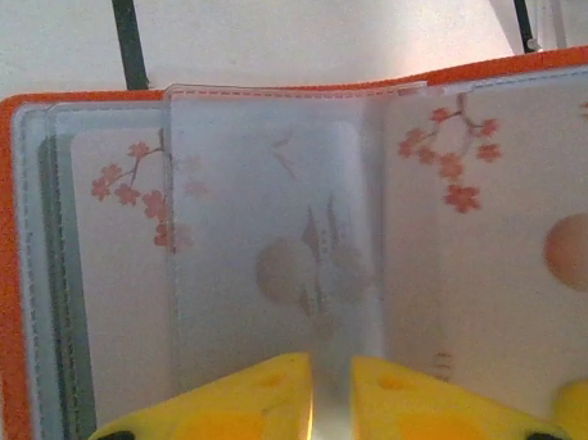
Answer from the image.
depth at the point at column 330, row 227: 10 cm
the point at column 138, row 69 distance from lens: 10 cm
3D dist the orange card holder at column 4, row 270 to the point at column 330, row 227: 6 cm
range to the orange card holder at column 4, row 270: 9 cm
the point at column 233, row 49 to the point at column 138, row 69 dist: 2 cm
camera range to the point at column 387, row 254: 10 cm
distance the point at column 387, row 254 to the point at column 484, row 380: 3 cm
